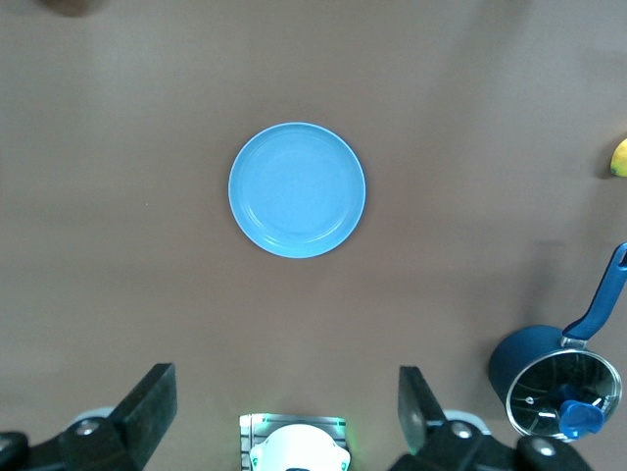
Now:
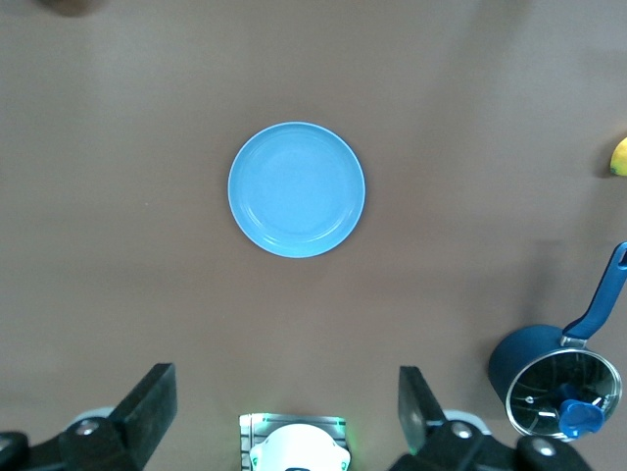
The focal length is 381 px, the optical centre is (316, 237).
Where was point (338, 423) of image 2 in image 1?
[338, 423]
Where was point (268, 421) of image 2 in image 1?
[268, 421]
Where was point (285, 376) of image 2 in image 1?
[285, 376]
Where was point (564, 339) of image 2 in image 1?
[565, 339]
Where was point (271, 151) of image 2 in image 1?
[272, 152]
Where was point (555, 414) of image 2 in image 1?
[556, 415]
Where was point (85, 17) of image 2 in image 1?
[86, 17]
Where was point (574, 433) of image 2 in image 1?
[574, 433]
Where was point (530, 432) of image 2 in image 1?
[530, 432]
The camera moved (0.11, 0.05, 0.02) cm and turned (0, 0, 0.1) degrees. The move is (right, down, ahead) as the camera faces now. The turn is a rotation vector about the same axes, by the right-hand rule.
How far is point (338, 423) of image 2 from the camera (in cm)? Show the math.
Match in image 1: (338, 423)
Lens distortion: small
Without the rotation = (338, 423) rotated by (0, 0, -0.1) degrees = (338, 423)
Disparity in x = 338 - 338 = 0 px, too small to triangulate
Depth by eye ≈ 68.9 cm
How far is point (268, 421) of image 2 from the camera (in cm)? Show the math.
Match in image 1: (268, 421)
Lens distortion: small
Without the rotation = (268, 421) rotated by (0, 0, -0.1) degrees = (268, 421)
Disparity in x = 268 - 268 = 0 px, too small to triangulate
Depth by eye ≈ 68.8 cm
